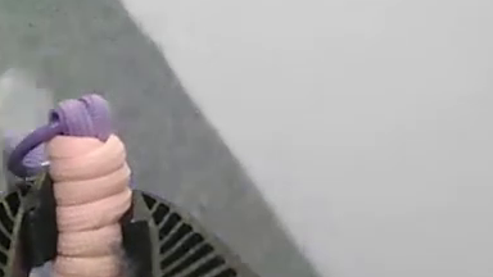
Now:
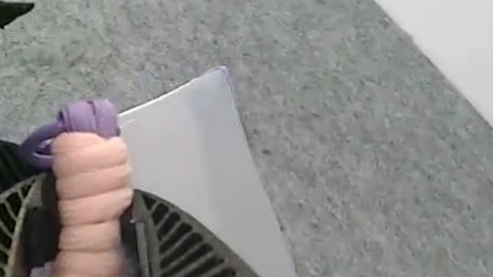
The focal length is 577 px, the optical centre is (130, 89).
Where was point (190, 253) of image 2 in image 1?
on the gripper
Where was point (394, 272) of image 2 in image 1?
out of view
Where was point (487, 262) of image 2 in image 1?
out of view
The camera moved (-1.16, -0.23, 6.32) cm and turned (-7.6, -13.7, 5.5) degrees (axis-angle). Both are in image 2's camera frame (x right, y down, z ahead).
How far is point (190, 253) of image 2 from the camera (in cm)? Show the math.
Same point in image 1: it moves with the camera, so can't triangulate
Depth ≈ 9.9 cm
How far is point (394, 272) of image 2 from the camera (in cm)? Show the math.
Same point in image 1: out of view, so can't triangulate
Depth ≈ 35.7 cm
